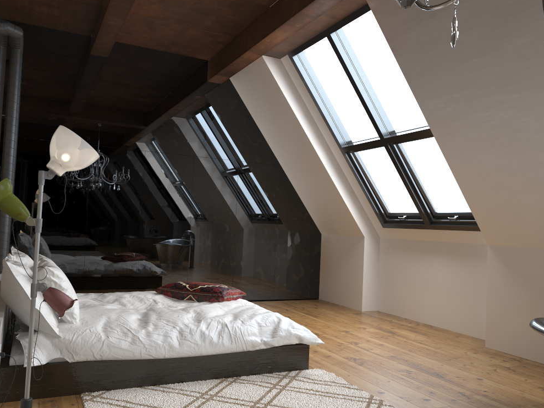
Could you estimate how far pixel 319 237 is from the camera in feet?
24.8

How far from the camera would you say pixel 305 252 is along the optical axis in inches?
293

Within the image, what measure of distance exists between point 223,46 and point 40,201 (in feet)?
13.8

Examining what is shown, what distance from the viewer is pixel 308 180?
6.91 m

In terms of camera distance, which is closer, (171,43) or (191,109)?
(171,43)

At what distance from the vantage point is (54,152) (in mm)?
2586

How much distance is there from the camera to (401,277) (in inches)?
248

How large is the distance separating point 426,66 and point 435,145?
1.08 m

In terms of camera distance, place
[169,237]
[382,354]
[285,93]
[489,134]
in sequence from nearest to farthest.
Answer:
[489,134]
[382,354]
[285,93]
[169,237]

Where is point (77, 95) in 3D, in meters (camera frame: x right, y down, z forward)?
(-2.41, -1.34, 6.05)

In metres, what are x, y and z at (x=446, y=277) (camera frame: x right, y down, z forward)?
(2.02, 0.85, 5.61)

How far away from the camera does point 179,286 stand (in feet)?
14.7

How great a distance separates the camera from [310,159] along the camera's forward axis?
21.4 ft

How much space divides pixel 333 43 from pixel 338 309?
3454mm

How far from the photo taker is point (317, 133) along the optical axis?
20.7 feet

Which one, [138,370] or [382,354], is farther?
[382,354]

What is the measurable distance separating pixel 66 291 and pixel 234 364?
1242 millimetres

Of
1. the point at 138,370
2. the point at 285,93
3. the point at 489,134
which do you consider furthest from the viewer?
the point at 285,93

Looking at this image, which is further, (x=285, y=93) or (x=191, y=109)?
(x=191, y=109)

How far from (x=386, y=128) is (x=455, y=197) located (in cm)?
105

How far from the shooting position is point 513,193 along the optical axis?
420 cm

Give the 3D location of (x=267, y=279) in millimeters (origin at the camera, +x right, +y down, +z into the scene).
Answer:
(-64, 1102, 7157)

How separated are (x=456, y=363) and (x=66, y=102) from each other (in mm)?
5183
